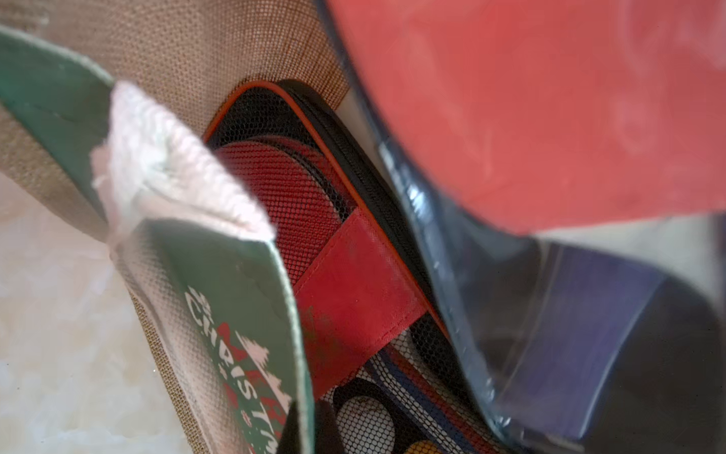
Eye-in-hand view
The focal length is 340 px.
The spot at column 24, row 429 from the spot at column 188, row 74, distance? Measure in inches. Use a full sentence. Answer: The distance separating the spot at column 24, row 429 and the spot at column 188, row 74 is roughly 10.5 inches.
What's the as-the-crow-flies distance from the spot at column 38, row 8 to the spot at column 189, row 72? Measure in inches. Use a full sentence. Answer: A straight line from the spot at column 38, row 8 to the spot at column 189, row 72 would be 2.0 inches long.
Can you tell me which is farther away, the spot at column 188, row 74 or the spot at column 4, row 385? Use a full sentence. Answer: Measured from the camera, the farther of the spot at column 188, row 74 and the spot at column 4, row 385 is the spot at column 4, row 385.
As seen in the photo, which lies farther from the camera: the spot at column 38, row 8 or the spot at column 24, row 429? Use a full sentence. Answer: As for the spot at column 38, row 8 and the spot at column 24, row 429, the farther away is the spot at column 24, row 429.
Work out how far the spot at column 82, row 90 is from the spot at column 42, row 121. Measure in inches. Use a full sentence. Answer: The distance from the spot at column 82, row 90 to the spot at column 42, row 121 is 0.6 inches.
